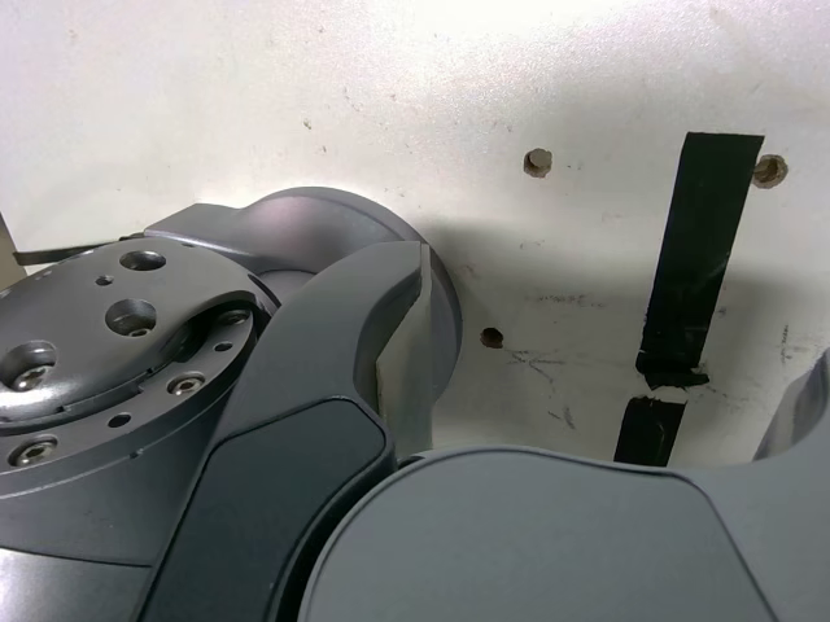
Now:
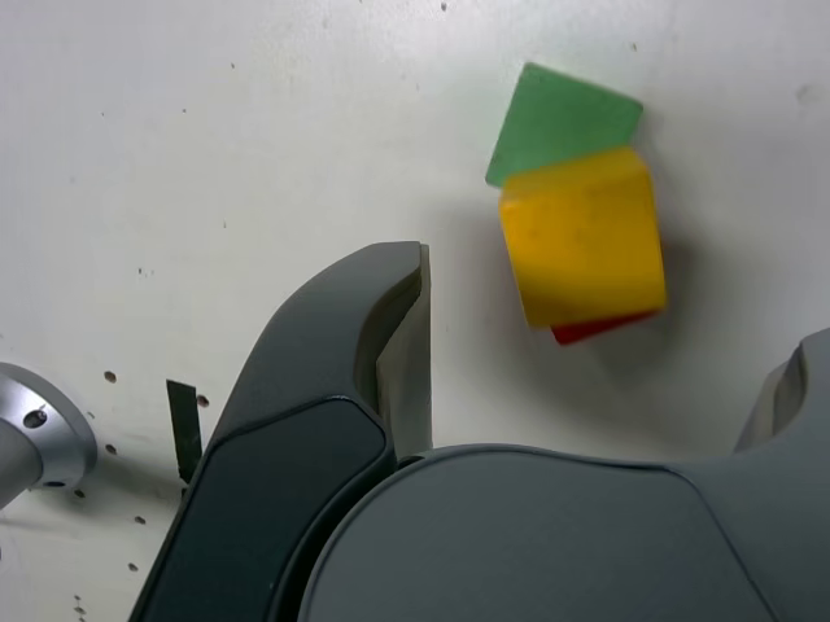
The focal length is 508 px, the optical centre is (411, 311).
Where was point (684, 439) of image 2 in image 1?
out of view
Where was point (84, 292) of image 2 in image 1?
out of view
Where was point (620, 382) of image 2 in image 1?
out of view
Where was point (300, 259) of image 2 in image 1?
out of view
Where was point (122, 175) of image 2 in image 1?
out of view
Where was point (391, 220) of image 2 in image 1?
out of view
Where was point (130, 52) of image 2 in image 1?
out of view
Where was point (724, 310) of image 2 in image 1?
out of view
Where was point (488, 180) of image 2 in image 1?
out of view
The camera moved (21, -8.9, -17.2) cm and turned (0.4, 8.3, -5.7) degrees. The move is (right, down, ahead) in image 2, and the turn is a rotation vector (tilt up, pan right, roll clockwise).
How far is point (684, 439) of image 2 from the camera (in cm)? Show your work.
Same point in image 1: out of view, so can't triangulate
Estimated depth ≈ 25.0 cm
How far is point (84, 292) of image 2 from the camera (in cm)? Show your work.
Same point in image 1: out of view, so can't triangulate
Estimated depth ≈ 29.6 cm
